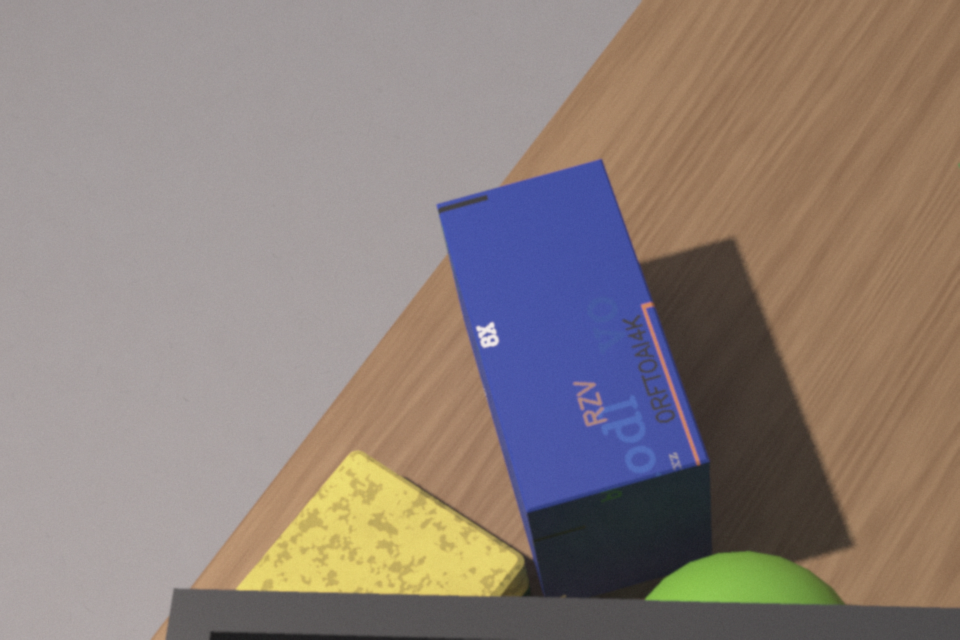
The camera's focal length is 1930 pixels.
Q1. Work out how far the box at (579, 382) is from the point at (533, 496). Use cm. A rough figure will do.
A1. 4 centimetres.

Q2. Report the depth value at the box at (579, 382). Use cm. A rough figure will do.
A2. 61 centimetres.

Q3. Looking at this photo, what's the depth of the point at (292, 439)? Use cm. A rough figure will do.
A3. 171 centimetres.

